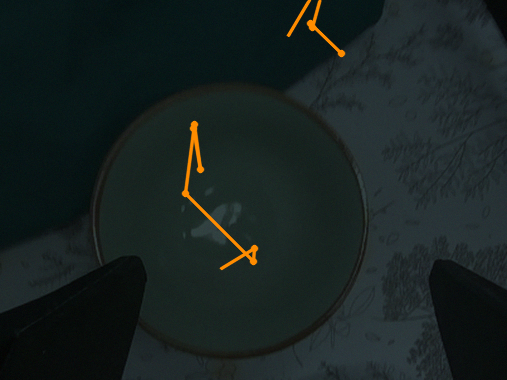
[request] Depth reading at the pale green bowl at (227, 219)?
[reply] Approximately 10.1 inches
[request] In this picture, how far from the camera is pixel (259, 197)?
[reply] Approximately 10.0 inches
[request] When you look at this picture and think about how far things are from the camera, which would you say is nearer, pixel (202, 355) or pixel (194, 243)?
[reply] Pixel (202, 355)
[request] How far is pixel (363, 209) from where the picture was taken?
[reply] Approximately 8.5 inches
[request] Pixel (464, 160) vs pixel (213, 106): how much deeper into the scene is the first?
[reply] Approximately 2.3 inches
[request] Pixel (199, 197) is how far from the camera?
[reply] Approximately 9.8 inches
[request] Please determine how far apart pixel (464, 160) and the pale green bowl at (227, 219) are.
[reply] Approximately 5.7 inches
